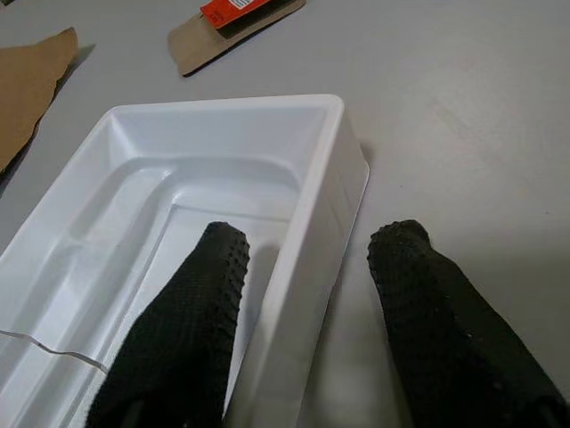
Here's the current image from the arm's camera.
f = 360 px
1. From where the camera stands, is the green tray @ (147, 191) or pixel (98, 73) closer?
I don't see the green tray anywhere in the frame.
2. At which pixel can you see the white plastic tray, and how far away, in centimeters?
(179, 187), 16 centimetres
